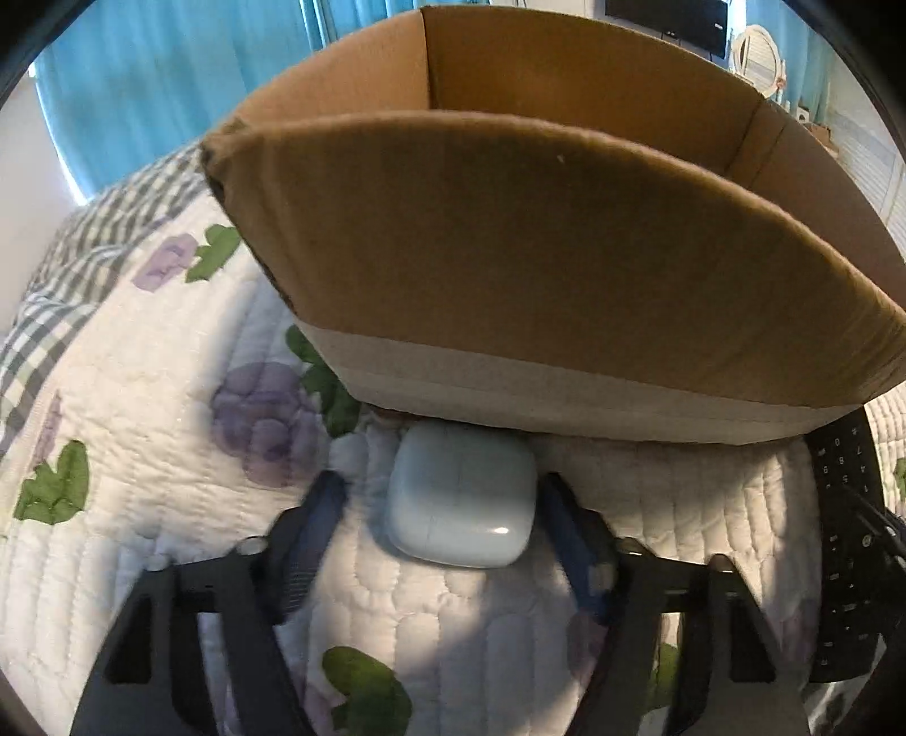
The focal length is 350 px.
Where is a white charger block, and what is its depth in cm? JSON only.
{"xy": [460, 496], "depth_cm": 10.5}
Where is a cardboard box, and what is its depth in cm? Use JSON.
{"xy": [508, 215], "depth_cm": 3.6}
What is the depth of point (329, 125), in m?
0.03
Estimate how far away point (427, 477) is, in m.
0.11
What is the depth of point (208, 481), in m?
0.10
